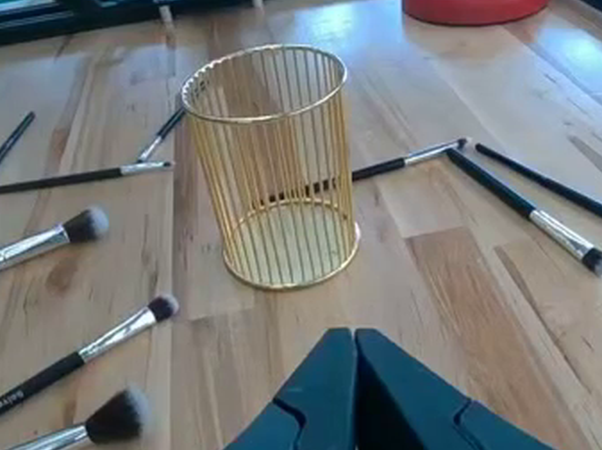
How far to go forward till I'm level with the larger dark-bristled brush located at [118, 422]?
0.111 m

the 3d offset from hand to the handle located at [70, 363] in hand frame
0.125 m left; 0.094 m down; 0.150 m forward

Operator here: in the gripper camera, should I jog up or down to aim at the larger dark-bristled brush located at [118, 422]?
Down

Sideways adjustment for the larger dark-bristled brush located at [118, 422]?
0.090 m left

